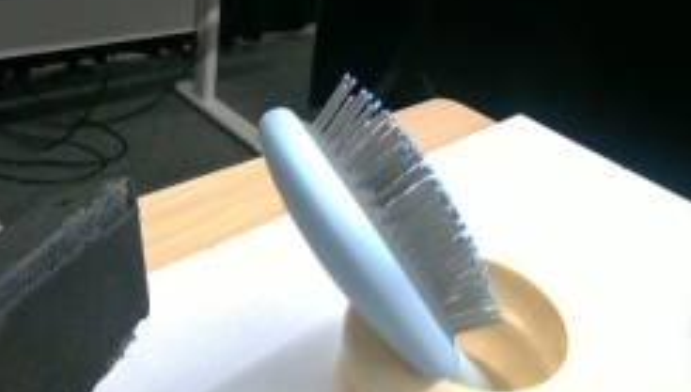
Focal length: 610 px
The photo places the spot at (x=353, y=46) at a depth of 164.3 cm.
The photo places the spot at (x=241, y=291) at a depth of 38.1 cm.
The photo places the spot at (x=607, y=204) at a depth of 52.9 cm.
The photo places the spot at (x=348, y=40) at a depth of 163.6 cm.
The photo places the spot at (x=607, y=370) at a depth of 37.3 cm.
